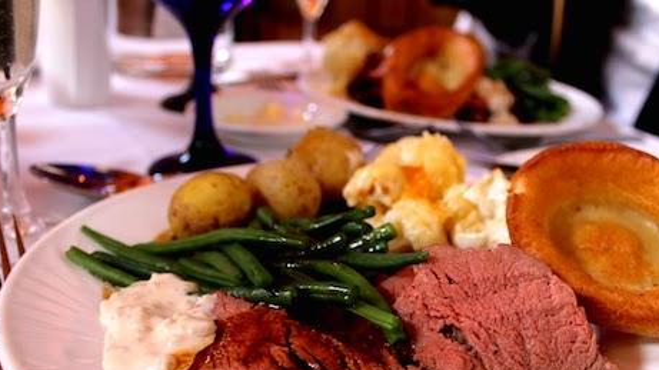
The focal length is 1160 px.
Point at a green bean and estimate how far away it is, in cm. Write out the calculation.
Pixel: (220, 240)
Edges: (133, 246), (300, 239)
Span in pixels = sqrt((300 - 133)**2 + (246 - 239)**2) = 167 px
Physical span ~ 7.8 cm
Depth = focal length * physical span / span in pixels = 1160 * 7.8 / 167 = 54.2 cm
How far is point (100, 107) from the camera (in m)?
0.823
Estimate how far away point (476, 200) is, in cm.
58.6
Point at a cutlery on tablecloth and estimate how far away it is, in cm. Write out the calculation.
Pixel: (92, 177)
Edges: (30, 170), (160, 179)
Span in pixels = sqrt((160 - 30)**2 + (179 - 170)**2) = 130 px
Physical span ~ 7.4 cm
Depth = focal length * physical span / span in pixels = 1160 * 7.4 / 130 = 66.0 cm
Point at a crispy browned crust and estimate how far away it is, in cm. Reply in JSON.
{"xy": [623, 236], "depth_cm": 54.3}
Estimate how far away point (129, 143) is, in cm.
75.9
